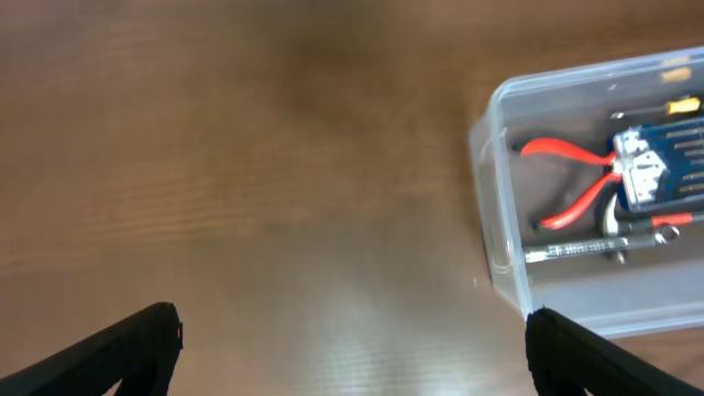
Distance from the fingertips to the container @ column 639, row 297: 37 centimetres.
